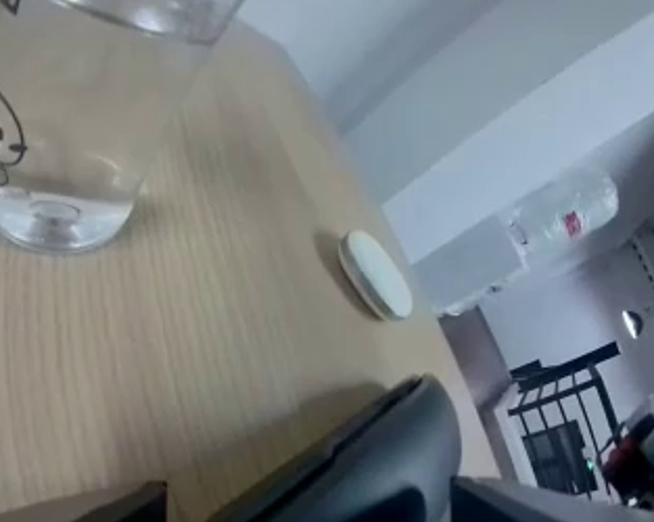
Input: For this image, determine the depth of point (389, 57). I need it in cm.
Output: 68 centimeters
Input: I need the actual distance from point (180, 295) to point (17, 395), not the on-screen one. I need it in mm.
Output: 83 millimeters
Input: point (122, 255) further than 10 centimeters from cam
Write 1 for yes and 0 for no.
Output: 1
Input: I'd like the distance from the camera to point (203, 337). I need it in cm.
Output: 14 centimeters
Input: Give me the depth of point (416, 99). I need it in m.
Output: 0.74 meters
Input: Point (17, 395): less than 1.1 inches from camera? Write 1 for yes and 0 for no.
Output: 0
